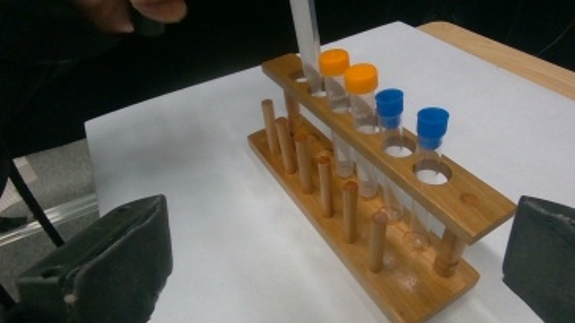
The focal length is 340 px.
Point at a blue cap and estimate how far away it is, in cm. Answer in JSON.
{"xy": [434, 115], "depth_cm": 18.3}
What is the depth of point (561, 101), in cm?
38.1
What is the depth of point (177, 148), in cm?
38.1
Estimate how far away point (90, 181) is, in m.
1.323
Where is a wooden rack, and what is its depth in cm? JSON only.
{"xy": [411, 279], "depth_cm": 23.2}
